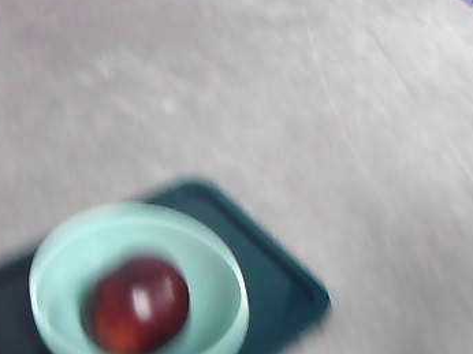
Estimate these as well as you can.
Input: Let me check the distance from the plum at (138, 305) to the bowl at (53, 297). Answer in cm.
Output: 5.7
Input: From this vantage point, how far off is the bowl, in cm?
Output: 36.9
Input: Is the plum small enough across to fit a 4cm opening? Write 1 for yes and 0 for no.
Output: 0
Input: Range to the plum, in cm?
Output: 35.2
